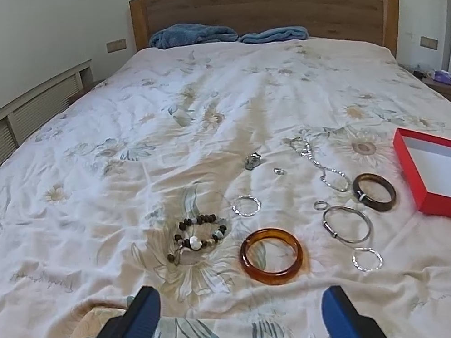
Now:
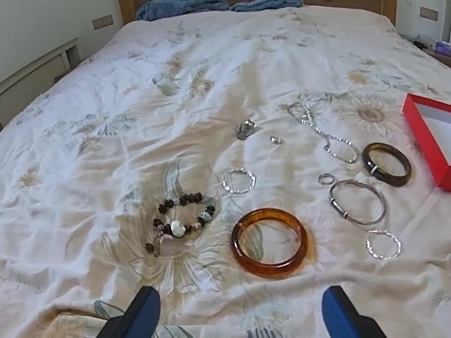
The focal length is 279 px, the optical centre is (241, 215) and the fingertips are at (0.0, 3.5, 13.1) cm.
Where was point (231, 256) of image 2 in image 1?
[239, 266]
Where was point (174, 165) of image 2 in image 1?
[192, 190]
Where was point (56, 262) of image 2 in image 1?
[88, 266]
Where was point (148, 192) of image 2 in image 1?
[169, 212]
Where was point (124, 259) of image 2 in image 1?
[150, 266]
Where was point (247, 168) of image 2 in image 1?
[254, 194]
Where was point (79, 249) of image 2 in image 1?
[109, 256]
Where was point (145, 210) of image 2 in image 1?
[168, 227]
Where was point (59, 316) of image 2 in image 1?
[94, 309]
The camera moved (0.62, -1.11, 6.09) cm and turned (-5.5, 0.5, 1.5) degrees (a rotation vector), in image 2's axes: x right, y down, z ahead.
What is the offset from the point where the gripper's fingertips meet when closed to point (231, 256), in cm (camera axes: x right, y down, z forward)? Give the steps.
Match in image 1: (239, 266)
Lens distortion: small
With the camera's turn undone = (239, 266) rotated by (5.5, -0.5, -1.5) degrees = (238, 239)
Shift in y = 239 - 256 = -17 px
Pixels from centre = 239 - 215 = 24 px
Depth = (focal length · move down - pixels from centre · move ahead) / shift = (279 · (-1.11) - 24 · 6.09) / (-17) = (-309.69 - 146.16) / (-17) = -455.85 / (-17) = 26.8 cm
Right of the camera = (x - centre x) · depth / focal length = (231 - 241) · 26.8 / 279 = -1.0 cm
Down from the camera = (y - centre y) · depth / focal length = (256 - 215) · 26.8 / 279 = 3.9 cm
From the fingertips = (right, down, depth) - fingertips = (-1.0, 3.9, 26.8) - (0.0, 3.5, 13.1) = (-1.0, 0.4, 13.7) cm
Between the fingers? no
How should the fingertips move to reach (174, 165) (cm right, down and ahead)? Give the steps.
Match in image 1: (192, 190)
Lens distortion: small
With the camera's turn undone = (192, 190) rotated by (5.5, -0.5, -1.5) degrees = (188, 164)
Shift in x = 188 - 174 = 14 px
Pixels from centre = 188 - 241 = -53 px
Depth = (focal length · move right - pixels from centre · move ahead) / shift = (279 · 0.62 - (-53) · 6.09) / 14 = (172.98 - (-322.77)) / 14 = 495.75 / 14 = 35.4 cm
Right of the camera ≈ -8.8 cm
Down from the camera ≈ -6.6 cm
From the fingertips = (right, down, depth) - fingertips = (-8.8, -6.6, 35.4) - (0.0, 3.5, 13.1) = (-8.8, -10.1, 22.3) cm
Between the fingers? no
